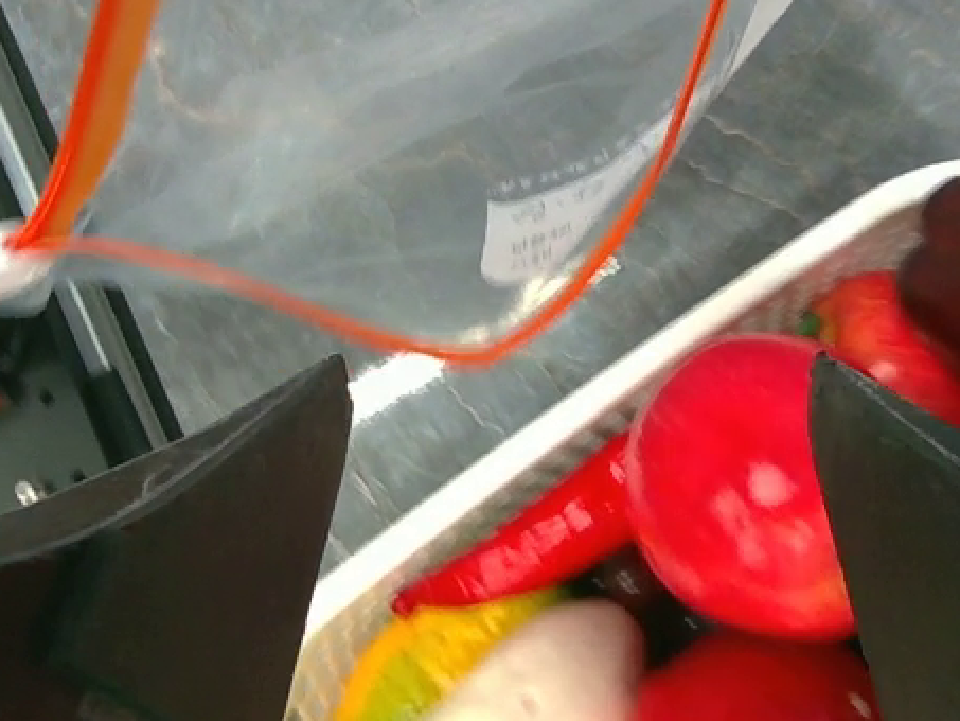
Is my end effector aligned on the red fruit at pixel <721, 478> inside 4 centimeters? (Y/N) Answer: N
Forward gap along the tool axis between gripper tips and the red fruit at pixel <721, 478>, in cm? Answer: 1.0 centimeters
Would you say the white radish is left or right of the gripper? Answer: left
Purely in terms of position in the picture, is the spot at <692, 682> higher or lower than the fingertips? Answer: lower
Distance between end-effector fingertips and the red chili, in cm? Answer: 12.6 centimeters
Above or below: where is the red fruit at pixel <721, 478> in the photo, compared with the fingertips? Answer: below
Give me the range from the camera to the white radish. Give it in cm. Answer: 23.4 centimeters
